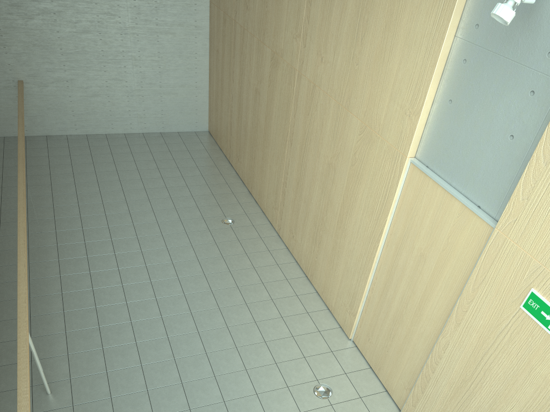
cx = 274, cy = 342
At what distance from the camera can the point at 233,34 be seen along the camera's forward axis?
663cm

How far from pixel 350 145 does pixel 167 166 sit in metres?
4.19

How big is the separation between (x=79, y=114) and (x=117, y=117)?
0.63 metres

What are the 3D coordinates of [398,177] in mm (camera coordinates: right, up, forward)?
(1018, 1359, 3751)

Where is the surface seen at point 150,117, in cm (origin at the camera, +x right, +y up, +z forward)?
(-224, 407, 823)

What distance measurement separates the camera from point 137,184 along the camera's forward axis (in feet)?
22.9

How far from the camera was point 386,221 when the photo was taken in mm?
4012

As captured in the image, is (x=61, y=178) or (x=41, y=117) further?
(x=41, y=117)

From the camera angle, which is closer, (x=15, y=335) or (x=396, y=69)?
(x=396, y=69)

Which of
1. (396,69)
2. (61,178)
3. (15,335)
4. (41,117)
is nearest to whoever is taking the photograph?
(396,69)

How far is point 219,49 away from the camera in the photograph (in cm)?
733

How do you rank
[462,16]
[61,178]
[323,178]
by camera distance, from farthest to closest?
[61,178] → [323,178] → [462,16]

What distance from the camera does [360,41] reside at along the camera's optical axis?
3902mm

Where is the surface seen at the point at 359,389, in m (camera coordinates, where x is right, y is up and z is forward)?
(0.84, -0.47, 4.54)

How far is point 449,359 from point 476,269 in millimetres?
765

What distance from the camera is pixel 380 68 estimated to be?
12.2 ft

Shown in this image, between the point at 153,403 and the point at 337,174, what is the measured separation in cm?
290

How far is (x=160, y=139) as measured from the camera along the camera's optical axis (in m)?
8.26

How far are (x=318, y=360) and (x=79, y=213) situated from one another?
3958mm

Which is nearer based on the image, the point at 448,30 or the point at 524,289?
the point at 524,289

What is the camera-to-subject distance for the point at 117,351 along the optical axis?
179 inches

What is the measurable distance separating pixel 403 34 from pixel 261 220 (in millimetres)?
3469

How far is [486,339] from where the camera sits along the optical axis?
10.5 ft
